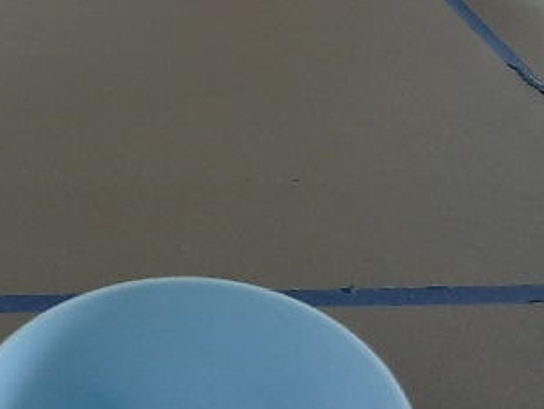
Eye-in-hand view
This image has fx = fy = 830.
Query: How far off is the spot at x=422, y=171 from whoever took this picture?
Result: ~38.5 cm.
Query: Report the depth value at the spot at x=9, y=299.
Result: ~29.6 cm.
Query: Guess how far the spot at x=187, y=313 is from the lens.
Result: ~19.7 cm.
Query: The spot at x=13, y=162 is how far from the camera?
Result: ~37.8 cm.
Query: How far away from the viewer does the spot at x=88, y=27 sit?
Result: ~52.9 cm.
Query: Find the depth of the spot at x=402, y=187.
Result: ~37.4 cm.
